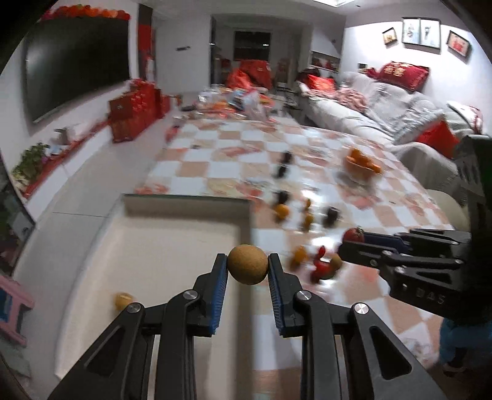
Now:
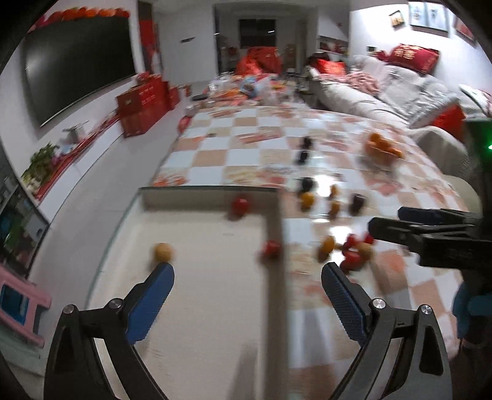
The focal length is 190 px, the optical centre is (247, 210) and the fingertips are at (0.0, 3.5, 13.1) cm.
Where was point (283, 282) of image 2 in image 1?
[251, 287]
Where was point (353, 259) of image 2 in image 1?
[324, 268]
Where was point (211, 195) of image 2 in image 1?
[189, 204]
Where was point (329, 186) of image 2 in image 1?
[304, 199]
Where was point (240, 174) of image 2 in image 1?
[220, 185]
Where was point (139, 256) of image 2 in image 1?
[119, 259]
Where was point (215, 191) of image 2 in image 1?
[192, 201]
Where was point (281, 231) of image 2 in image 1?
[252, 241]
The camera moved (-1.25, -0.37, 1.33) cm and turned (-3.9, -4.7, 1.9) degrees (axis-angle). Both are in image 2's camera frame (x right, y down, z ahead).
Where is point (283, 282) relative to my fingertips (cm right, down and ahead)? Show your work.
In image 1: (251, 287)
Lens distortion: too large to triangulate
Depth by eye: about 17.4 cm
Right of the camera: about 3.5 cm
Down from the camera: about 7.1 cm
Offset = (right, down, depth) - fingertips = (3.5, 7.1, 17.4) - (0.0, 3.5, 13.1) = (3.5, 3.6, 4.3) cm
Is that point where the fingertips would close? no
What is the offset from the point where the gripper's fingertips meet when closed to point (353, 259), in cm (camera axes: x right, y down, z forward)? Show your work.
In image 1: (324, 268)
Lens distortion: too large to triangulate
Depth by eye: about 18.9 cm
Right of the camera: about 12.1 cm
Down from the camera: about 5.6 cm
Offset = (right, down, depth) - fingertips = (12.1, 5.6, 18.9) - (0.0, 3.5, 13.1) = (12.1, 2.1, 5.8) cm
Is that point where the fingertips would close? no
